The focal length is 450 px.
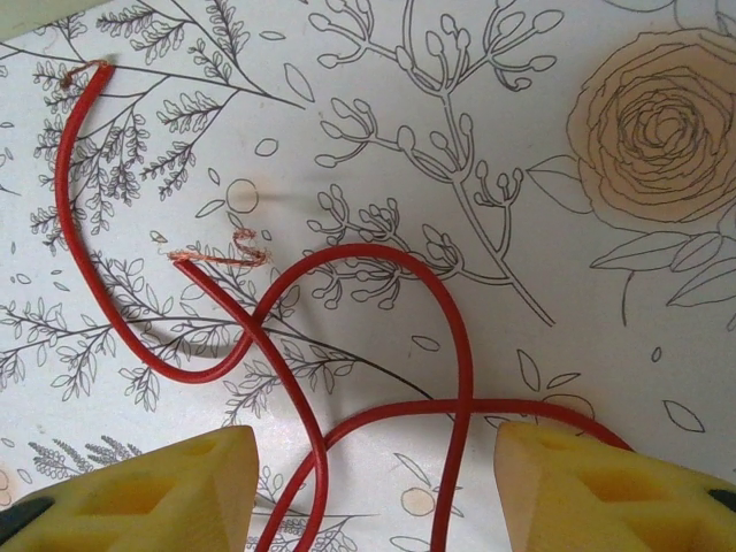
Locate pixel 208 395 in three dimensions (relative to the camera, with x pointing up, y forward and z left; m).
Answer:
(-0.033, 0.124, 0.045)

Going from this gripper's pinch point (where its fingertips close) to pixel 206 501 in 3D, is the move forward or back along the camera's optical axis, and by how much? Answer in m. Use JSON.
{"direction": "back", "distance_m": 0.026}

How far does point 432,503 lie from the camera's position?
0.11 metres

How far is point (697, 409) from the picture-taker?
0.313 feet

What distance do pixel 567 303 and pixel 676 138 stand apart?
0.04 m

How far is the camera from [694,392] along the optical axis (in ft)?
0.31

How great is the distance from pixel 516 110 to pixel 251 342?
8.5cm

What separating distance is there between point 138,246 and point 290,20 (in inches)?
2.81

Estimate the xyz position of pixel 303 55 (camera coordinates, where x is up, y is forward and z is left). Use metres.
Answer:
(0.052, 0.106, 0.016)

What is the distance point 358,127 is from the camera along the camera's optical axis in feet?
0.34

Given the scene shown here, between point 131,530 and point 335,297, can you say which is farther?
point 335,297

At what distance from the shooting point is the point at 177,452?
7.8 cm

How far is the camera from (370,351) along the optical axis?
0.365 ft

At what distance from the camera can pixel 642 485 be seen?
0.07 metres

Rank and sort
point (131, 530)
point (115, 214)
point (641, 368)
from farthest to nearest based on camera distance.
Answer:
point (115, 214) > point (641, 368) > point (131, 530)

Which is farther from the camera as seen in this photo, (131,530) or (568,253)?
(568,253)

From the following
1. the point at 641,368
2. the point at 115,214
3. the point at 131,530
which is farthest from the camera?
the point at 115,214

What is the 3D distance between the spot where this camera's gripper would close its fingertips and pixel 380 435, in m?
0.02

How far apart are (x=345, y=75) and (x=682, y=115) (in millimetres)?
72

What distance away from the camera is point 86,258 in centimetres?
12.8

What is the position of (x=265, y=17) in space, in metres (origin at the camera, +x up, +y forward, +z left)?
(0.062, 0.107, 0.026)

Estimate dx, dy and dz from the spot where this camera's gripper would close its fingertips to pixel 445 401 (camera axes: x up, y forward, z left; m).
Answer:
(0.005, 0.015, -0.017)

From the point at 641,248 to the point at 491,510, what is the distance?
0.07 metres

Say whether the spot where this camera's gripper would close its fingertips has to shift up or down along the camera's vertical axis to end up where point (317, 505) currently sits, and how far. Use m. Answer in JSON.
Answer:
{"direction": "down", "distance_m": 0.025}

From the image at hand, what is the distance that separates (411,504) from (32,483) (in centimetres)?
12.3

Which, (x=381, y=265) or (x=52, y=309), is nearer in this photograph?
(x=381, y=265)

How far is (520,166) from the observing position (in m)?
0.10
